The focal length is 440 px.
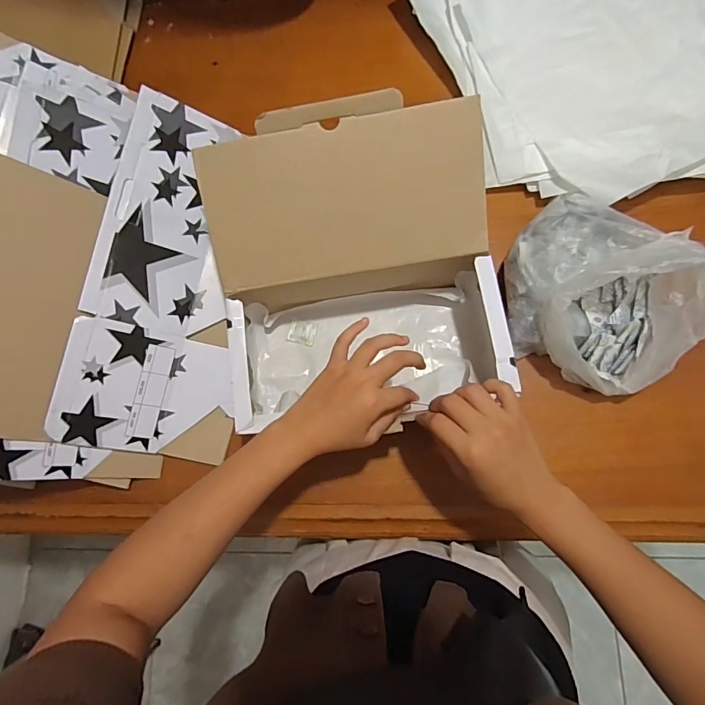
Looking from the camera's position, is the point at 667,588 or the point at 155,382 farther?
the point at 155,382

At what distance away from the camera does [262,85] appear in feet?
2.082

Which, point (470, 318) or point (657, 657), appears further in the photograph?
point (470, 318)

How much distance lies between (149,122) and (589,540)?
0.615 metres

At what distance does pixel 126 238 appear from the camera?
494 millimetres

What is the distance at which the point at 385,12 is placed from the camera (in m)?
0.607

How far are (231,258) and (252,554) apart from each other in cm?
101.3

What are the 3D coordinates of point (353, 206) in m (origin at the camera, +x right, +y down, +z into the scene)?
(-0.001, -0.150, 0.439)

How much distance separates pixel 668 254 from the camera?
1.338ft

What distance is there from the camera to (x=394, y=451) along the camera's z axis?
52.3cm

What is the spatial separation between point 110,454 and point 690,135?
757mm

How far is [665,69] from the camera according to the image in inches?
20.68

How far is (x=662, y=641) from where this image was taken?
0.320 m

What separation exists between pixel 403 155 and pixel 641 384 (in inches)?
13.54

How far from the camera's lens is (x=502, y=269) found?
533mm

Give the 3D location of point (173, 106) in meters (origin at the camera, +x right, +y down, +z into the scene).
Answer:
(-0.219, -0.301, 0.514)

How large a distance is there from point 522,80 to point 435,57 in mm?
121

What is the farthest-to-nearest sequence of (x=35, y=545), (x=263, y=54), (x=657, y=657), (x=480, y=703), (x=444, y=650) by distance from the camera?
(x=35, y=545)
(x=263, y=54)
(x=657, y=657)
(x=444, y=650)
(x=480, y=703)

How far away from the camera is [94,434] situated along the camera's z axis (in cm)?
49.0

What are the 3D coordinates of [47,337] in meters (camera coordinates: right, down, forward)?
(-0.423, -0.023, 0.589)

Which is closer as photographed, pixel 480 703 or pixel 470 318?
pixel 480 703

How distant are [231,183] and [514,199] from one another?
0.357 meters

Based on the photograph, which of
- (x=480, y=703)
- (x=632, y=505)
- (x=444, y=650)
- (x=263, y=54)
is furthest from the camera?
(x=263, y=54)
